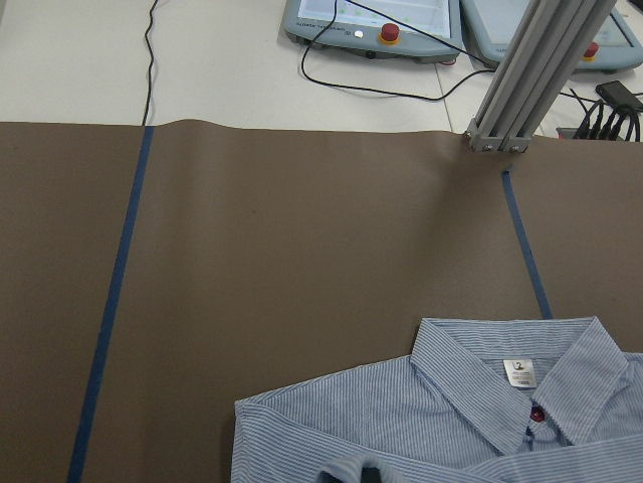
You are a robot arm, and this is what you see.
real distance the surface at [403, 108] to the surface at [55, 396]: 59.7 centimeters
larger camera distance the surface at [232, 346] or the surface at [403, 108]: the surface at [403, 108]
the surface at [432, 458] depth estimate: 36.2 centimeters
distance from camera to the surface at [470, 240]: 47.6 centimeters
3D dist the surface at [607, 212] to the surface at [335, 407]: 37.0 centimeters
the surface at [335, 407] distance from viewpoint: 37.6 centimeters
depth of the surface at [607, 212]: 51.1 centimeters
